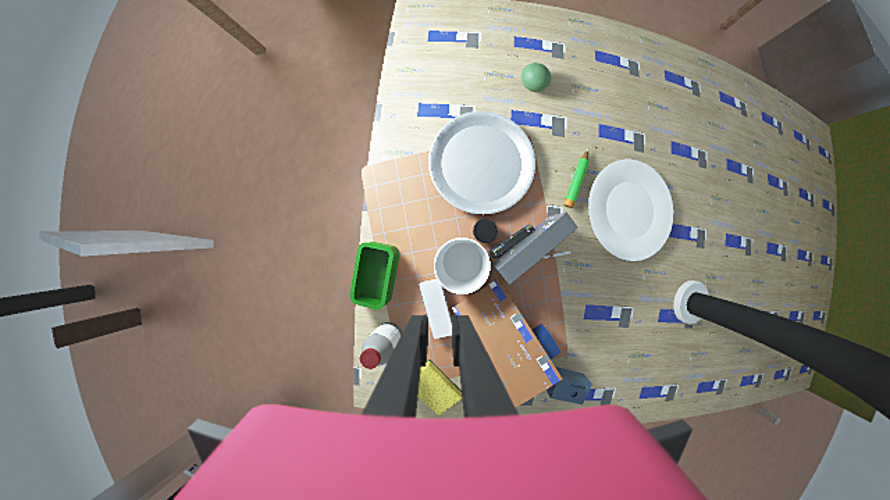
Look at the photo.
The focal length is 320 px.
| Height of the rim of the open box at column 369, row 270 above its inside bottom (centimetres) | 4.3 cm |
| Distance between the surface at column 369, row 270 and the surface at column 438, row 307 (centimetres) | 14.3 cm |
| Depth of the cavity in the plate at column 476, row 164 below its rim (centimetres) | 1.7 cm |
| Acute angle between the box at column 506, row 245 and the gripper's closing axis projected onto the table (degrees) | 35 degrees |
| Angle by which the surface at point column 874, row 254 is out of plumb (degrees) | 0 degrees |
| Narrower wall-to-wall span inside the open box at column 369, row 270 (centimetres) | 5.0 cm |
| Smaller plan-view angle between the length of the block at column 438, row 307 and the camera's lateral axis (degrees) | 76 degrees |
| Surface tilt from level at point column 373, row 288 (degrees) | 0 degrees |
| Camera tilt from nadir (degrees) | 5 degrees |
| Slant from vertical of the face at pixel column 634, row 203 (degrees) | 90 degrees |
